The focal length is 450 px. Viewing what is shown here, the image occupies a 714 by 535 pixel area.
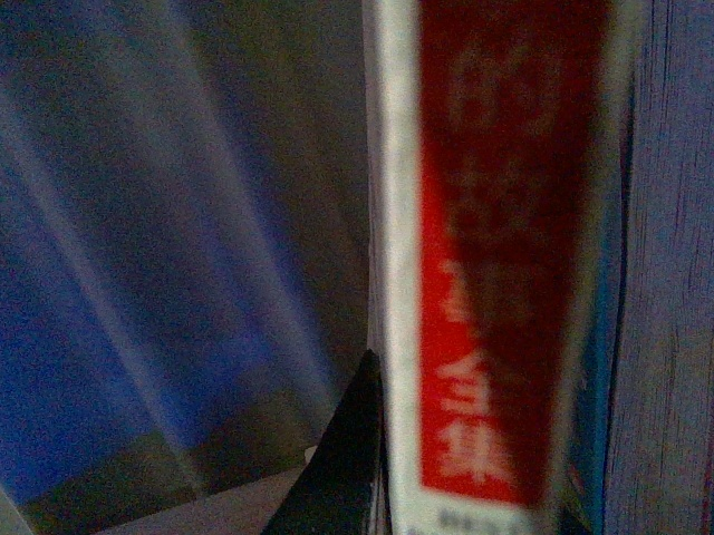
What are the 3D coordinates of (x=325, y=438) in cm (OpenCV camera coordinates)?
(-0.5, 2.7, 7.2)

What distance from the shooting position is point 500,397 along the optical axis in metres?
0.06

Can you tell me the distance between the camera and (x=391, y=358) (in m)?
0.07

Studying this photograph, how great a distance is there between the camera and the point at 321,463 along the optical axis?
0.220 ft

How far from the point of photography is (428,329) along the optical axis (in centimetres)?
6.4

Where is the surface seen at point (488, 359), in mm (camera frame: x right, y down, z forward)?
(19, 12, 63)

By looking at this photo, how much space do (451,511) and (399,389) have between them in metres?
0.02

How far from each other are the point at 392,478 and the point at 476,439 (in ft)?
0.06

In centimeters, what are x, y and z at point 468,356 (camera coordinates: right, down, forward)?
(1.6, 1.2, 6.3)

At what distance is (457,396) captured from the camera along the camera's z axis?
0.212 ft

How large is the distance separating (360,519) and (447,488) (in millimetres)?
16

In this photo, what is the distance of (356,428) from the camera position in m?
0.07

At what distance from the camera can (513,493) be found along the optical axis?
6.2cm

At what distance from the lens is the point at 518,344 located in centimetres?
6.2

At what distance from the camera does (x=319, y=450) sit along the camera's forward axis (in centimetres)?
6.9
